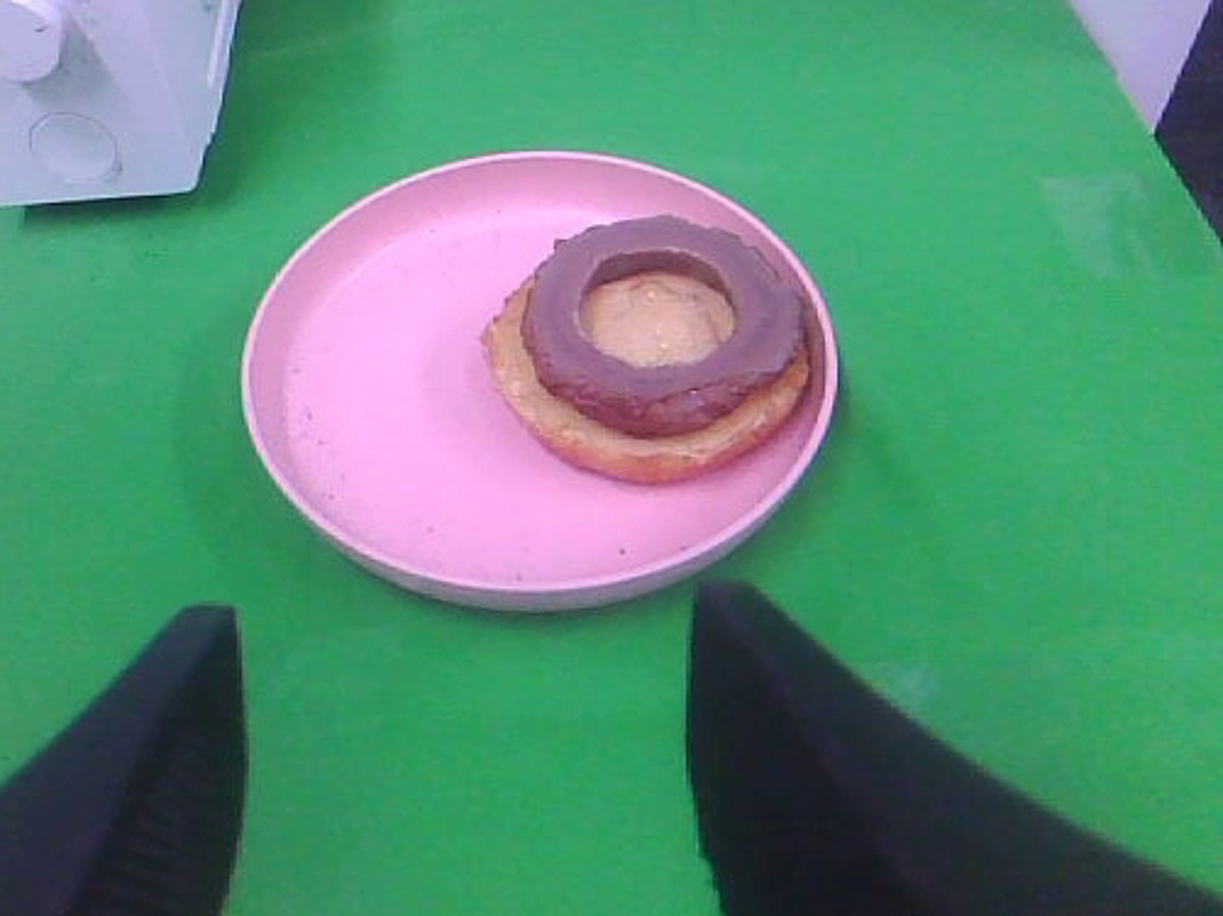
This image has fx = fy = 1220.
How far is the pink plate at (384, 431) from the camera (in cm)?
43.6
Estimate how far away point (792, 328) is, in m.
0.43
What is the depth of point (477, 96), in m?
0.59
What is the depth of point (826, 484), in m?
0.43
